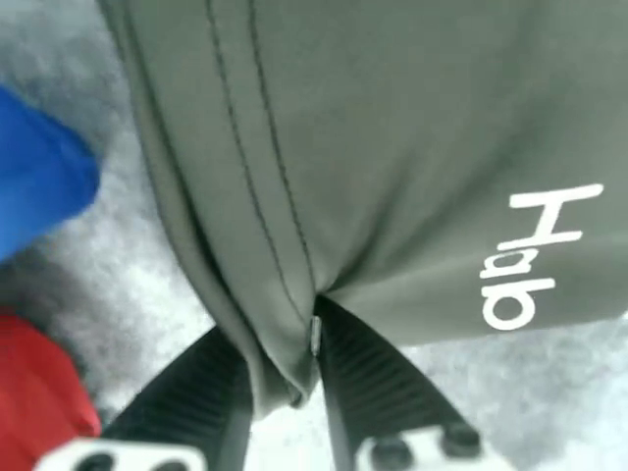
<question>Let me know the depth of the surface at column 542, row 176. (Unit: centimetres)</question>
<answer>10.1 cm</answer>
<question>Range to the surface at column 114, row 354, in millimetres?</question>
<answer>124 mm</answer>
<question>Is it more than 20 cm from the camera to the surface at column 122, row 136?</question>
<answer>no</answer>
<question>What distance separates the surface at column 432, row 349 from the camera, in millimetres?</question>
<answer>140 mm</answer>
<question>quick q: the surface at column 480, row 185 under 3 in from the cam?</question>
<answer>no</answer>
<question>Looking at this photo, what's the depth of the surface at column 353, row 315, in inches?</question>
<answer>4.4 in</answer>
